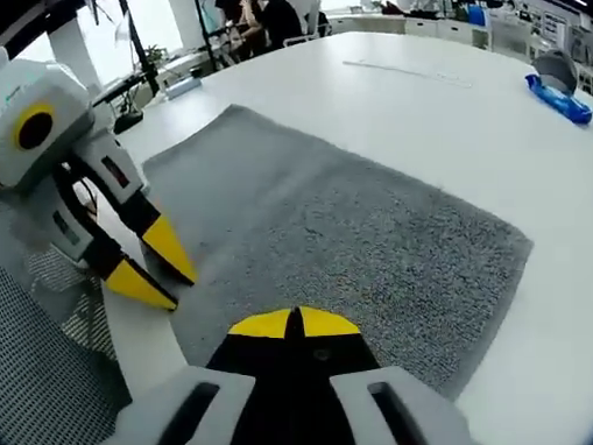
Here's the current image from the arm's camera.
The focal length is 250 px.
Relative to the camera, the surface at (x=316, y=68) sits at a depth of 467 mm.
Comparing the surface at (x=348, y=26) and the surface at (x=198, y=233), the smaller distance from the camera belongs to the surface at (x=198, y=233).
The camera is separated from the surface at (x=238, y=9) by 1495 mm.
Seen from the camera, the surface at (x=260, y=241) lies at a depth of 165 mm.
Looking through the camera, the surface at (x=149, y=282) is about 131 mm away.
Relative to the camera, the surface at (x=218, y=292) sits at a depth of 145 mm.
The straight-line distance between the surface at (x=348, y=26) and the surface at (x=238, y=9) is 1584 mm.
